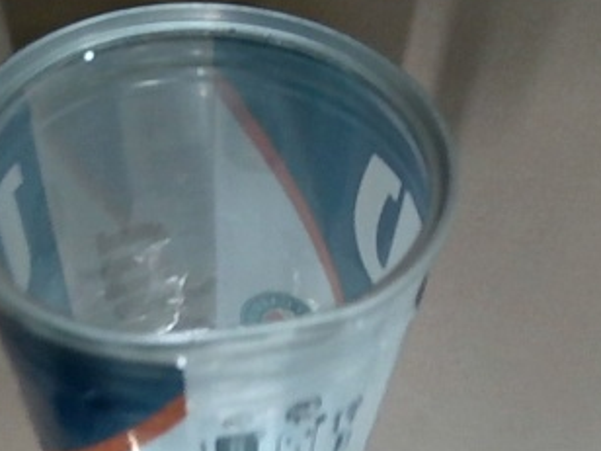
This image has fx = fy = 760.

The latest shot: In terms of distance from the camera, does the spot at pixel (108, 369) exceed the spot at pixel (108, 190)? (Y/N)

N

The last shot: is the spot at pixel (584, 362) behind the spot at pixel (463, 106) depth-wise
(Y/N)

Y

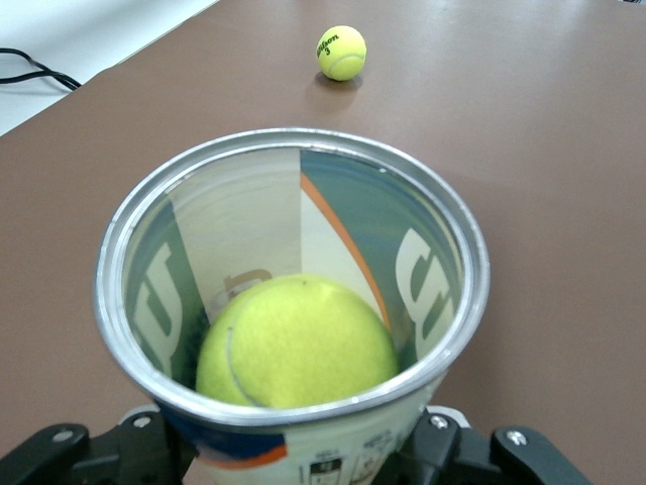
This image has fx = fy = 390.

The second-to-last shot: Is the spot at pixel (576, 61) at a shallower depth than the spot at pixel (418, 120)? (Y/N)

N

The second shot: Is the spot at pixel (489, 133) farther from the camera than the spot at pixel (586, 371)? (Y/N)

Y

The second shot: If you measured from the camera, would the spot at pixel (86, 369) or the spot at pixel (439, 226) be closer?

the spot at pixel (439, 226)

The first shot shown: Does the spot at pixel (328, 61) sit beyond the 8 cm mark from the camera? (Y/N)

Y

